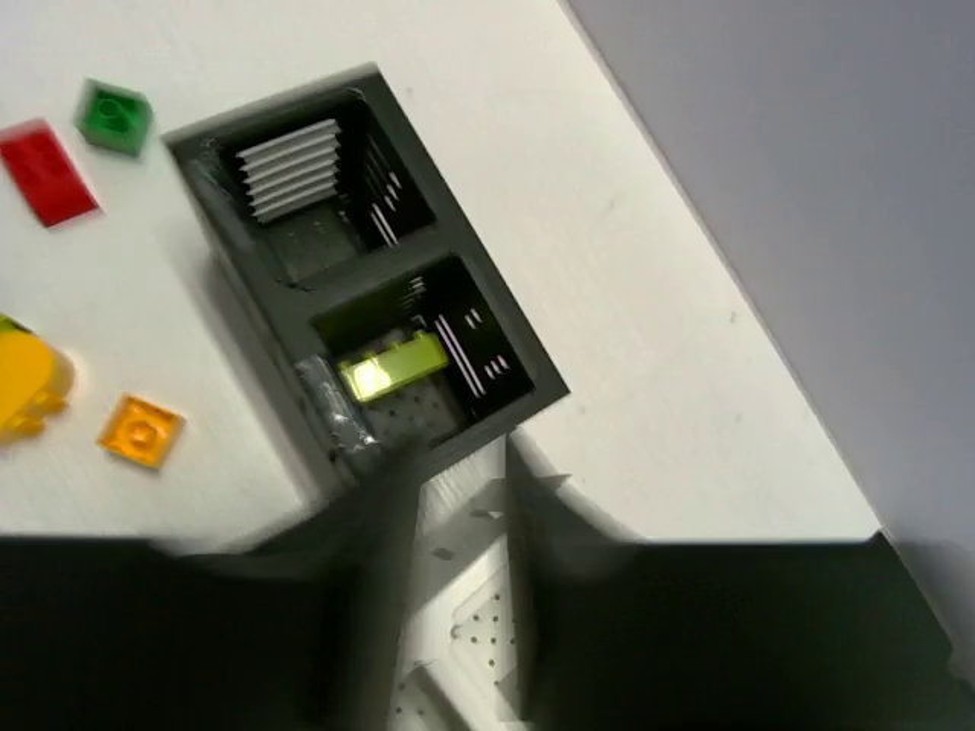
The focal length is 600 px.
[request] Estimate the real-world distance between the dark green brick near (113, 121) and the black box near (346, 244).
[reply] 15.8 centimeters.
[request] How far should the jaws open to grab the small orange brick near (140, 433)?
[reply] 3.7 centimeters.
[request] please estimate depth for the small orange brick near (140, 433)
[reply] 33.5 centimeters.
